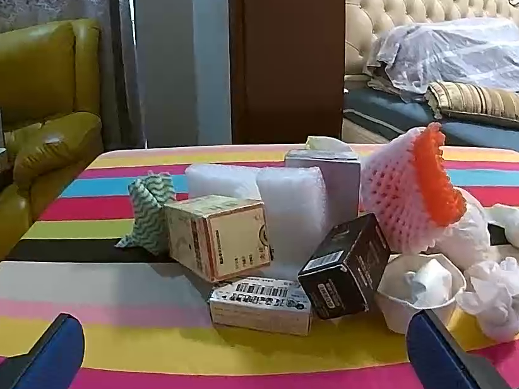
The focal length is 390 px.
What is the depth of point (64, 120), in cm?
118.6
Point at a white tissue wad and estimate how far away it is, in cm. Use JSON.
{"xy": [501, 299], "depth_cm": 22.2}
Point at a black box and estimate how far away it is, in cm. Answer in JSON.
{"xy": [340, 280], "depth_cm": 24.3}
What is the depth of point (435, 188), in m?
0.25
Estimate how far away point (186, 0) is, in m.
1.45
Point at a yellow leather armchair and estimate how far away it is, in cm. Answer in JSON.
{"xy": [38, 74], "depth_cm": 134.1}
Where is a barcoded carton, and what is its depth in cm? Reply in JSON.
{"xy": [273, 305], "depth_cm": 26.4}
